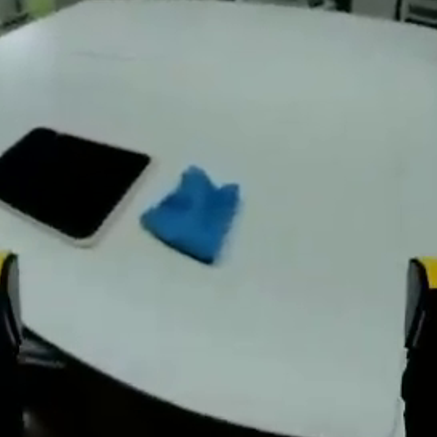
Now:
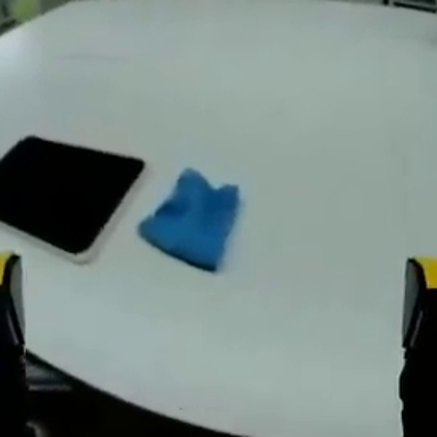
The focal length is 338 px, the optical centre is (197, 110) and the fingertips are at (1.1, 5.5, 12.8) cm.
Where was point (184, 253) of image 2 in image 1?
[185, 246]
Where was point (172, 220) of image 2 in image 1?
[174, 214]
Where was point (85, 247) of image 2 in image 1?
[89, 233]
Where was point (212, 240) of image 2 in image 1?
[212, 236]
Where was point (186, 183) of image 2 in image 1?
[189, 180]
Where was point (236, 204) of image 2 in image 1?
[235, 202]
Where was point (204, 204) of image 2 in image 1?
[206, 201]
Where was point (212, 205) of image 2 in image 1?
[213, 203]
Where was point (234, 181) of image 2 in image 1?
[236, 181]
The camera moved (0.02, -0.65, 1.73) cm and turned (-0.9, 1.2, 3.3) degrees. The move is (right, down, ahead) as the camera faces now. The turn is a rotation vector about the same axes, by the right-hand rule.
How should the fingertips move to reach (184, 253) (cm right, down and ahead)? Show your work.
Same point in image 1: (185, 246)
Lens distortion: too large to triangulate
Depth: about 29.5 cm
Right of the camera: about -1.2 cm
Down from the camera: about 13.3 cm
Offset = (right, down, depth) - fingertips = (-1.2, 13.3, 29.5) - (1.1, 5.5, 12.8) = (-2.3, 7.8, 16.7) cm
If I closed now, would that point be between the fingertips? no
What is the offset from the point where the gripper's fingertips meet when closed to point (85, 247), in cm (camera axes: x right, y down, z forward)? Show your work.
Same point in image 1: (89, 233)
Lens distortion: too large to triangulate
Depth: about 30.9 cm
Right of the camera: about -11.4 cm
Down from the camera: about 13.9 cm
Offset = (right, down, depth) - fingertips = (-11.4, 13.9, 30.9) - (1.1, 5.5, 12.8) = (-12.5, 8.4, 18.1) cm
If I closed now, would that point be between the fingertips? no
